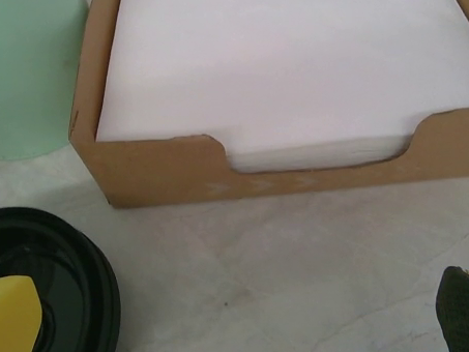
Q1. In the left-right direction, how far is the black lid at pixel x=7, y=241 from the fingers? I need it in m. Leave out the unit. Positive means left.
A1. 0.100

Q2. Quick check: fingertips to the black lid at pixel x=7, y=241, along the approach axis, how far? I need it in m. Leave out the unit.
A2. 0.069

